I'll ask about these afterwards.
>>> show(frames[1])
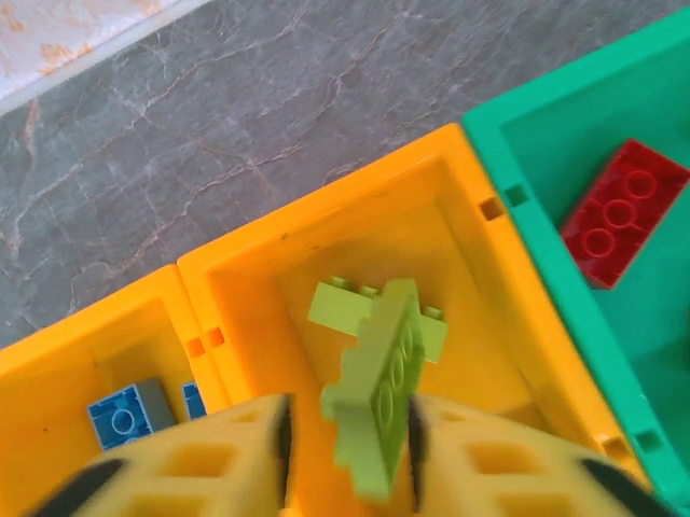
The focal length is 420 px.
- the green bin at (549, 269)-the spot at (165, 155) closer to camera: green bin at (549, 269)
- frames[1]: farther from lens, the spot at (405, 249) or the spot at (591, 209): spot at (405, 249)
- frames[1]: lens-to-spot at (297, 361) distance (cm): 21.0
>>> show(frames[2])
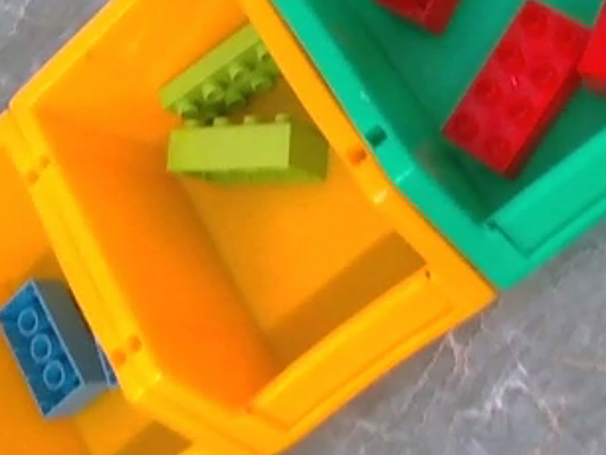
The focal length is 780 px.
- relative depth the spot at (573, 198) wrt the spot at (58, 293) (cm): -15.7
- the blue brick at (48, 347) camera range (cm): 40.0
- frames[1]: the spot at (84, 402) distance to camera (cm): 22.9
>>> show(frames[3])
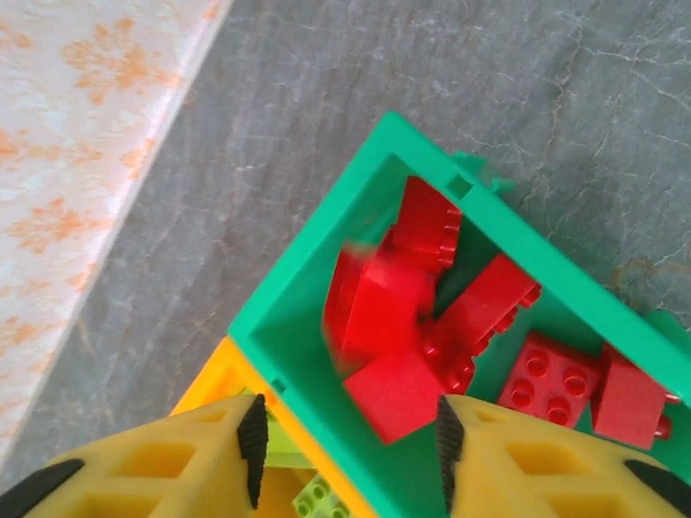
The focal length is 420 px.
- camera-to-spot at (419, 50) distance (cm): 20.9
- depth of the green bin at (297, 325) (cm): 20.2
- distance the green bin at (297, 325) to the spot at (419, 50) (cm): 14.8
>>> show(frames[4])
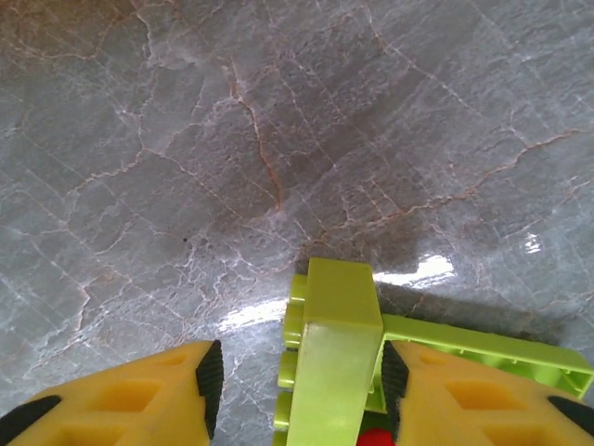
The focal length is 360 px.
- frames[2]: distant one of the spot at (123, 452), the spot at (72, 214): spot at (123, 452)
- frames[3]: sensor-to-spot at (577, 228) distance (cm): 18.9
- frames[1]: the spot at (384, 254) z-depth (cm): 22.7
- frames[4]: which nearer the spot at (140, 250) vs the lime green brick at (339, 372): lime green brick at (339, 372)
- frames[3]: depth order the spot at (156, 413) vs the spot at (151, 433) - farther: spot at (156, 413)
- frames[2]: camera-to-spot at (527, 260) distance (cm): 27.0
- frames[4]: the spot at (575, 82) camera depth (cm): 9.1
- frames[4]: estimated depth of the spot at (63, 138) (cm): 10.6
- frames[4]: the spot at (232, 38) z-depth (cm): 9.3
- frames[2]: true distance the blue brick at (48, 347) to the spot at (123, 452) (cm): 6.3
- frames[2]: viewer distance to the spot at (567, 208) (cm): 26.1
